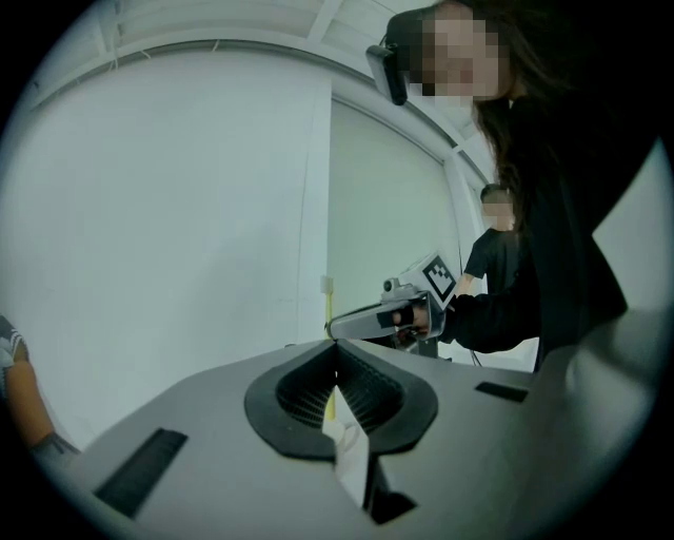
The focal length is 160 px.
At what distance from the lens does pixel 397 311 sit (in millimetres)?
183

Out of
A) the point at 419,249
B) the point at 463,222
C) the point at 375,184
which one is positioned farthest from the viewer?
the point at 463,222

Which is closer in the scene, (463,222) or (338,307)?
(338,307)

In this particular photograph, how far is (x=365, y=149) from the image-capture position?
36.71 inches

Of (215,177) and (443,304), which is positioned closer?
(443,304)

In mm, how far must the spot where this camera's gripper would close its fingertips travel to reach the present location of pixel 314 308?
406

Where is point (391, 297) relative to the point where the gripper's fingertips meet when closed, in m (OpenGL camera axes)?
(0.080, 0.001, -0.128)

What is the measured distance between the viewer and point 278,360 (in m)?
0.075

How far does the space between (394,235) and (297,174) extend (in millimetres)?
652

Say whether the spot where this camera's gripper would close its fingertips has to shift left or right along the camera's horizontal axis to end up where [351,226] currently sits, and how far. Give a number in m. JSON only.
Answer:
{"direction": "right", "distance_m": 0.073}

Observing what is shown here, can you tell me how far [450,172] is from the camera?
1.413m

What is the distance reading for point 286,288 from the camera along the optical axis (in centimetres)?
47.0

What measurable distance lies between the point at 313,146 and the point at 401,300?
688 mm

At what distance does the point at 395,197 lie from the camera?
3.212 ft

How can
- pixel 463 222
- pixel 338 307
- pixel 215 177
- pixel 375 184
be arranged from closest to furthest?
pixel 215 177 < pixel 338 307 < pixel 375 184 < pixel 463 222

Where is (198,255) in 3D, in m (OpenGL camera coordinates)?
(-0.391, 0.025, -0.369)

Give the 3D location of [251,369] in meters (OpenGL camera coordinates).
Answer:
(-0.042, -0.052, -0.065)

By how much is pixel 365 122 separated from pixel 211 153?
3.809ft

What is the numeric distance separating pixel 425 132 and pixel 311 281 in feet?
5.835

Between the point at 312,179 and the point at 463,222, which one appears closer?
the point at 312,179

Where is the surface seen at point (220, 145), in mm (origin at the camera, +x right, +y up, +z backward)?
(-416, 435, -416)

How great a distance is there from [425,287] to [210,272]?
1.669ft

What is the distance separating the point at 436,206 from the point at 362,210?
88.4cm

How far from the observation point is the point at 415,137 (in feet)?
4.012

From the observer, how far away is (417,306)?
0.193 meters

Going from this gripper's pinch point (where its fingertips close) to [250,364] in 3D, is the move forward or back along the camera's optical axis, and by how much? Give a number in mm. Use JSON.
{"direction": "back", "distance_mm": 42}

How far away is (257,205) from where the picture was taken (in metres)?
0.459
